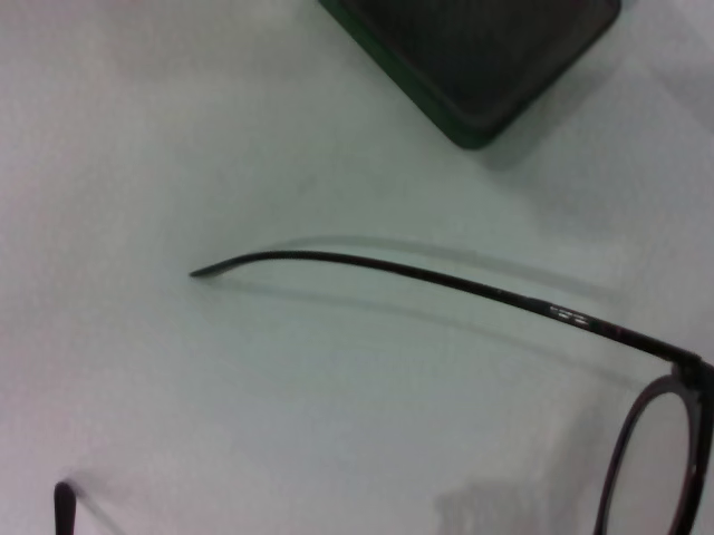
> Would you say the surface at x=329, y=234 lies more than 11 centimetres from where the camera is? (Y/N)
Y
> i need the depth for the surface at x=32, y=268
The distance between the lens and the surface at x=32, y=268 is 21.9 centimetres.
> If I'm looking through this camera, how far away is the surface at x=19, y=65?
The z-distance from the camera to the surface at x=19, y=65 is 22.1 centimetres.
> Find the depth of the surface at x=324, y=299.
The surface at x=324, y=299 has a depth from the camera of 21.9 centimetres.
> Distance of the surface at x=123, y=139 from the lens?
Looking through the camera, the surface at x=123, y=139 is about 22.2 centimetres away.
